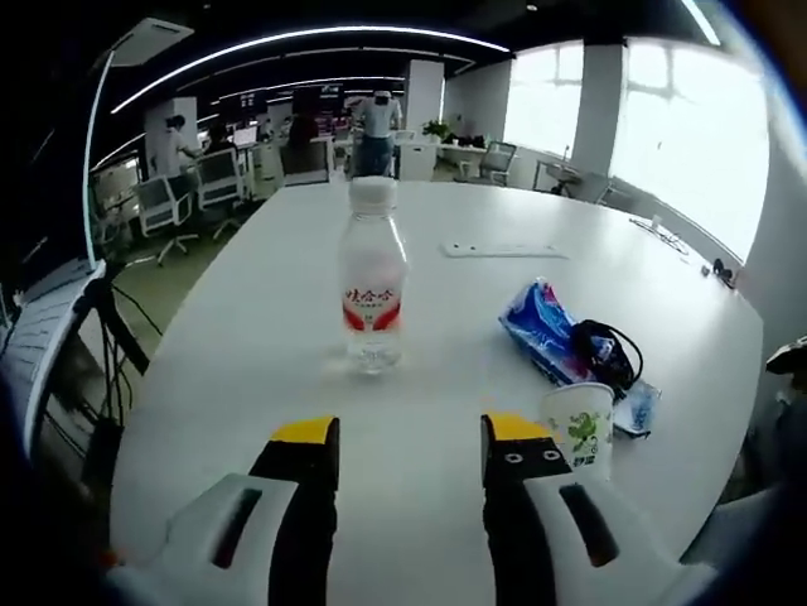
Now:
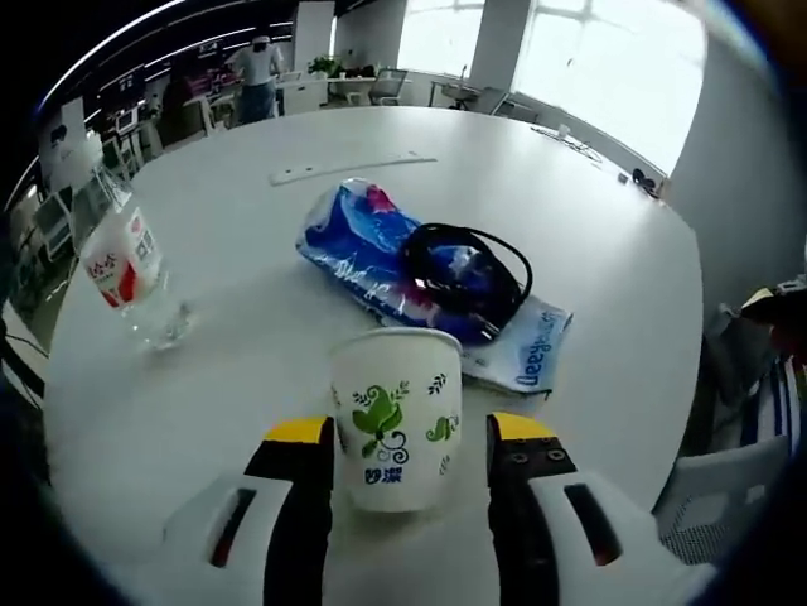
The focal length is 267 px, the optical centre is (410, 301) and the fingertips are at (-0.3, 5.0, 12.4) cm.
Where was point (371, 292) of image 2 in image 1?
[551, 361]
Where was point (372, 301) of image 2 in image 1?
[551, 368]
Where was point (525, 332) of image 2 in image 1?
[634, 400]
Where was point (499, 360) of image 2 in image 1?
[620, 414]
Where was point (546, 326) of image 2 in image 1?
[646, 397]
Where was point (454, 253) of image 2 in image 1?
[603, 342]
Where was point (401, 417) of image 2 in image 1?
[595, 429]
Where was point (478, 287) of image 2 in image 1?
[615, 367]
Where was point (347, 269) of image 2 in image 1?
[535, 343]
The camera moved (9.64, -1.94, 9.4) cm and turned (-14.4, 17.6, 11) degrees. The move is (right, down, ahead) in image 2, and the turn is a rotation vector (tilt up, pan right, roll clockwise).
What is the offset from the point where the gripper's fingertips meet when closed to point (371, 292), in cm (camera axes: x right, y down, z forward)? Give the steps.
Match in image 1: (551, 361)
Lens distortion: too large to triangulate
Depth by eye ≈ 19.0 cm
Right of the camera = (x - centre x) × depth / focal length = (371 - 410) × 19.0 / 267 = -2.8 cm
Down from the camera = (y - centre y) × depth / focal length = (292 - 301) × 19.0 / 267 = -0.6 cm
From the fingertips = (right, down, depth) - fingertips = (-2.8, -0.6, 19.0) - (-0.3, 5.0, 12.4) = (-2.5, -5.6, 6.6) cm
Would the fingertips close on that exact spot? no
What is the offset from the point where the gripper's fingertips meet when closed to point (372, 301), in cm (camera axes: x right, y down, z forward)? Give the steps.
Match in image 1: (551, 368)
Lens distortion: too large to triangulate
Depth by eye ≈ 18.8 cm
Right of the camera = (x - centre x) × depth / focal length = (372 - 410) × 18.8 / 267 = -2.7 cm
Down from the camera = (y - centre y) × depth / focal length = (301 - 301) × 18.8 / 267 = 0.0 cm
From the fingertips = (right, down, depth) - fingertips = (-2.7, 0.0, 18.8) - (-0.3, 5.0, 12.4) = (-2.4, -5.0, 6.4) cm
Would the fingertips close on that exact spot? no
